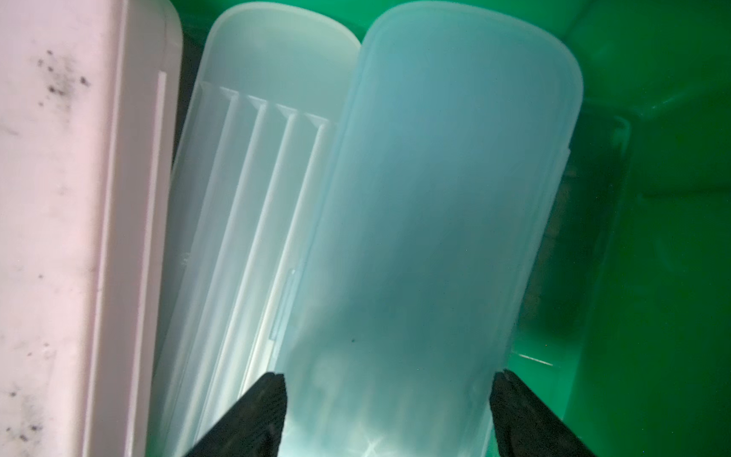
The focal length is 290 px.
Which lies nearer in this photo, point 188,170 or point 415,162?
point 415,162

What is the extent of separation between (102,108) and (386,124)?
0.096 metres

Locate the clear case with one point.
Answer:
[249,149]

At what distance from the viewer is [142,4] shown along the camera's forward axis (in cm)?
10.4

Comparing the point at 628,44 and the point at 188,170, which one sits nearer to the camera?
the point at 628,44

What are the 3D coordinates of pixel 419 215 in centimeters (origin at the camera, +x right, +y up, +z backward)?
(1.9, 0.4, -9.9)

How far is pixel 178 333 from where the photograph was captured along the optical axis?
0.134 meters

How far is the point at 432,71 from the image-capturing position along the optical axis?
0.098 m

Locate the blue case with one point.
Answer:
(431, 193)

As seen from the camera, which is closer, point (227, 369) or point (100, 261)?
point (100, 261)

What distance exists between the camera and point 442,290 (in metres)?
0.098

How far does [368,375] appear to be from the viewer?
0.328 feet

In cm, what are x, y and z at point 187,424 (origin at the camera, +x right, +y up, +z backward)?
(-8.1, -8.3, -13.5)

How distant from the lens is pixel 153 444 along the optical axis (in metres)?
0.133

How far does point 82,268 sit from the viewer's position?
3.97 inches

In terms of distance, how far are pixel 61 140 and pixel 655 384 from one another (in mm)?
207

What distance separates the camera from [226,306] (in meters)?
0.132

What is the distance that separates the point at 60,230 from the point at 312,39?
0.112m

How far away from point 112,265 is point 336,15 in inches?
4.77
